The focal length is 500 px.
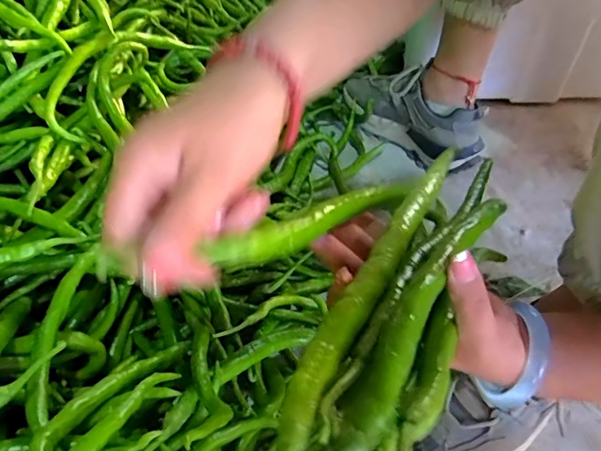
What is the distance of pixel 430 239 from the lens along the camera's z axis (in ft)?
0.97

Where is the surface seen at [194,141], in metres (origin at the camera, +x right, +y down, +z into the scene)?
(-0.044, -0.035, 0.205)

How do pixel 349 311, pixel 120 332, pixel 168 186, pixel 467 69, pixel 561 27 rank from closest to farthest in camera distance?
pixel 168 186 → pixel 349 311 → pixel 120 332 → pixel 467 69 → pixel 561 27

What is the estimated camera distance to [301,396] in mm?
202

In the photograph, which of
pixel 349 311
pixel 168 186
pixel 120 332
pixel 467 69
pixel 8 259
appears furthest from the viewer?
pixel 467 69

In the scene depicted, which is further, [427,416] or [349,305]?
[349,305]

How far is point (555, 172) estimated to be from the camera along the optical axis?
695 mm

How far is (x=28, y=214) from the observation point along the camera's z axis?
0.44 m

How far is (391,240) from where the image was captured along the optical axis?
268mm

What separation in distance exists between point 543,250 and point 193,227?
0.52 m

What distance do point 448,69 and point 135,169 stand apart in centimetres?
51.5

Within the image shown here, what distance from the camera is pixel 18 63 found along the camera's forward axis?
54.2cm

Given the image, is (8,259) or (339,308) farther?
(8,259)

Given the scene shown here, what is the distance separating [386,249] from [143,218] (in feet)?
0.41

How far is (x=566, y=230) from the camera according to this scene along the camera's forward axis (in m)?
0.63

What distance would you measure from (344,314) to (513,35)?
645 millimetres

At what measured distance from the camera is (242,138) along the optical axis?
0.21m

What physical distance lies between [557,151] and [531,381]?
528 millimetres

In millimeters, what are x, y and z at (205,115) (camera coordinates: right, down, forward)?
(-40, -47, 211)

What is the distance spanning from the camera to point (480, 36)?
23.63 inches

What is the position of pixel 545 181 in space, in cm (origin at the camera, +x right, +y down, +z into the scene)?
(33.6, -6.1, 68.3)

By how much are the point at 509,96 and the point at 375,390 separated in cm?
70.8

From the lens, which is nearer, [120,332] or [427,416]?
[427,416]
